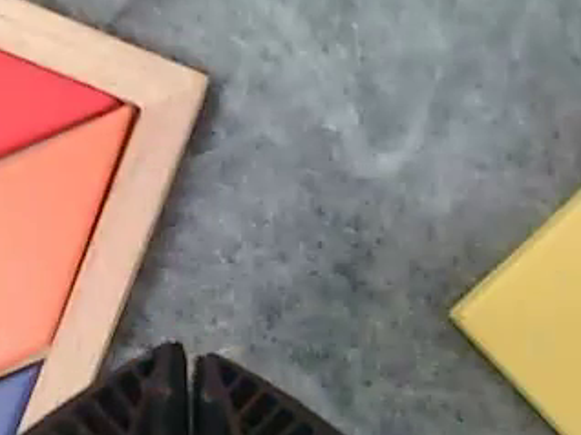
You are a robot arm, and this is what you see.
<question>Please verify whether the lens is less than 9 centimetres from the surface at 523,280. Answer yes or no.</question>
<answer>No</answer>
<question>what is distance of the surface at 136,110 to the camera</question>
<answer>Approximately 15.5 centimetres</answer>
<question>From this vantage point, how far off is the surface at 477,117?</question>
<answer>Approximately 17.0 centimetres</answer>
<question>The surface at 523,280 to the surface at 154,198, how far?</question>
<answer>Approximately 7.4 centimetres</answer>
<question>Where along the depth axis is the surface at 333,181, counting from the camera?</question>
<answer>Approximately 16.7 centimetres</answer>
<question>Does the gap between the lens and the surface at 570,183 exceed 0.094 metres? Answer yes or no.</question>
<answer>Yes</answer>
